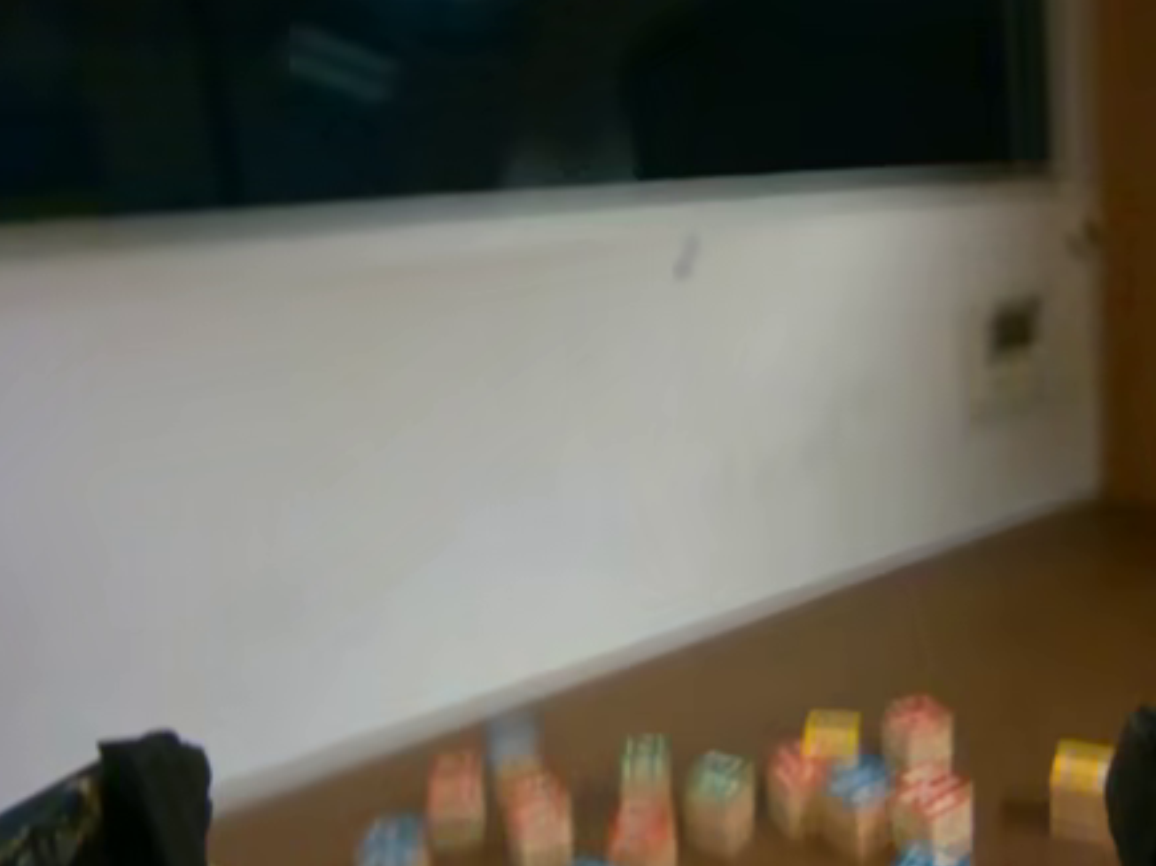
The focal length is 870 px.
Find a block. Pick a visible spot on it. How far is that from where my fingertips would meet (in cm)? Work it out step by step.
Where the fingertips would meet: at (622, 774), depth ~ 9.5 cm
Block: at (721, 777), depth ~ 50.1 cm
Forward = object depth - fingertip depth = 50.1 - 9.5 = 40.6 cm
Right of the fingertips ~ 5.4 cm
Down from the fingertips ~ 14.5 cm
Total distance = sqrt(forward**2 + right**2 + down**2) = sqrt(40.6**2 + 5.4**2 + 14.5**2) = 43.4 cm
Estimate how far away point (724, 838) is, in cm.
48.3
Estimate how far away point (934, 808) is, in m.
0.45
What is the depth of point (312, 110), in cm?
61.4
